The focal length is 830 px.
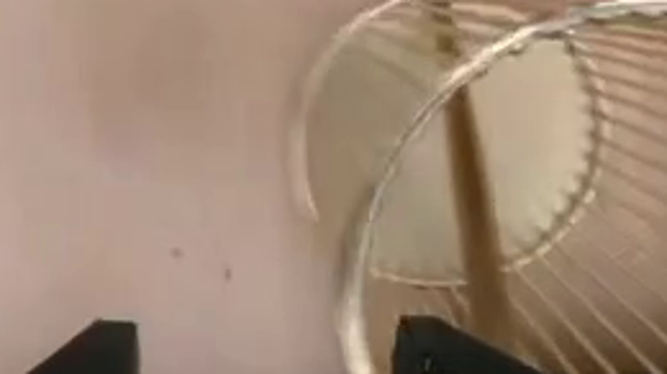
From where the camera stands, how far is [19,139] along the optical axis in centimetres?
20.8

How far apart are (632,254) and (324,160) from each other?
0.09 metres

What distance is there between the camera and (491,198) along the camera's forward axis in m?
0.23

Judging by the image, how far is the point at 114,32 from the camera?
8.06 inches

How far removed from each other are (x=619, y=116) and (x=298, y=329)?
10.0 centimetres

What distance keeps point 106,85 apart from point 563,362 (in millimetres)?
145

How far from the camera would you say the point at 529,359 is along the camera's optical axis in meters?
0.24

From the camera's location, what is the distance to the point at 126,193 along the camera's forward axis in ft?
0.71

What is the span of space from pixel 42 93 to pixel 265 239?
7.0 centimetres

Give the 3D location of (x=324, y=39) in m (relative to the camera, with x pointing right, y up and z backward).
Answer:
(-0.003, 0.037, -0.213)

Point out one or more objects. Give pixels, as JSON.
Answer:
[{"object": "gold wire cylinder holder", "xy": [616, 219]}]

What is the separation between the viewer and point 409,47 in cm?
21.6

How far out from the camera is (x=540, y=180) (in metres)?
0.23

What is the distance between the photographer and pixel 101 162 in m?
0.21

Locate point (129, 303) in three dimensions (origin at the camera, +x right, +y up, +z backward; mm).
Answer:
(-56, -32, -223)
